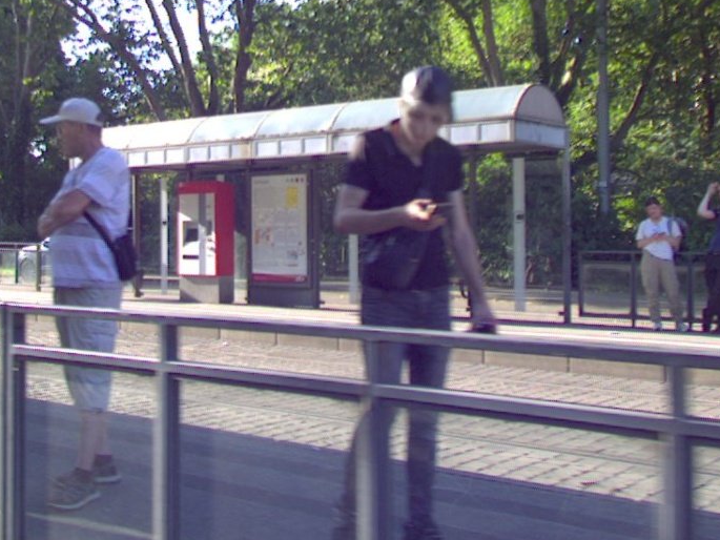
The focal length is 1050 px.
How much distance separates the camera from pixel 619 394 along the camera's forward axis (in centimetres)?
1021

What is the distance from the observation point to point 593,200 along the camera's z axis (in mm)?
27966

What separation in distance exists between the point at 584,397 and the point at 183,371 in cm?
422

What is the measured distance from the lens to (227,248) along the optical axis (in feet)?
57.2

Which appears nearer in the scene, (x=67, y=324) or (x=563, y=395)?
(x=67, y=324)

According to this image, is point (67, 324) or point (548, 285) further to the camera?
point (548, 285)

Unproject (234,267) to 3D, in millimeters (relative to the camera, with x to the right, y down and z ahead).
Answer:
(-2149, -40, 17642)

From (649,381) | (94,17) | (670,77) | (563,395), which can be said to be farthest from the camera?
(670,77)

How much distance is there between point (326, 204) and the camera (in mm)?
3718

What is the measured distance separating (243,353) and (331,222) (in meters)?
9.74

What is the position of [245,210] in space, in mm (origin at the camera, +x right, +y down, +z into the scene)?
(-1950, -962, 17469)

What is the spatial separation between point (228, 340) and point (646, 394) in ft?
19.4

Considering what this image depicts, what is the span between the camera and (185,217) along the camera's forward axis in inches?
693

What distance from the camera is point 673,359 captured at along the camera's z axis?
36.3 feet

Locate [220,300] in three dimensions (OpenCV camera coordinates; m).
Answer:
(-2.34, 0.51, 17.30)

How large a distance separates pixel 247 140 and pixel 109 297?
36.2 feet

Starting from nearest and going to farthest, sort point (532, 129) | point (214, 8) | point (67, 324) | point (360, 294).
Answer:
point (360, 294), point (67, 324), point (532, 129), point (214, 8)

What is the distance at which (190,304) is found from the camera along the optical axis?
1749 cm

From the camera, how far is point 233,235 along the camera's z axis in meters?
17.7

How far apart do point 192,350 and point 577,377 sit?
16.1ft

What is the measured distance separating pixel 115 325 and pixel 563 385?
6.98 meters

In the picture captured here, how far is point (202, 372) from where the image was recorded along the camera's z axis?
454 inches

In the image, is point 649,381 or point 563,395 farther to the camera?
point 649,381
